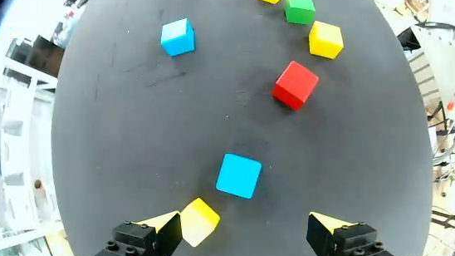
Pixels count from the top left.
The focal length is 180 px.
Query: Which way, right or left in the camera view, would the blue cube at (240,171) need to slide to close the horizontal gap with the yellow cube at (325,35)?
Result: right
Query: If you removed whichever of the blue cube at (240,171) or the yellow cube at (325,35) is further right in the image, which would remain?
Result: the blue cube
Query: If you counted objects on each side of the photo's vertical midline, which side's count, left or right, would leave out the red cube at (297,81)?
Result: left
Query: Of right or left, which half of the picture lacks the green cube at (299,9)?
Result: left
